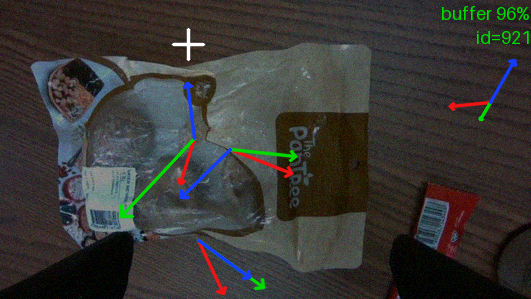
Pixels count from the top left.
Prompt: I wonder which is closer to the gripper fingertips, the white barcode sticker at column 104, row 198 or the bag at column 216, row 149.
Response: the bag

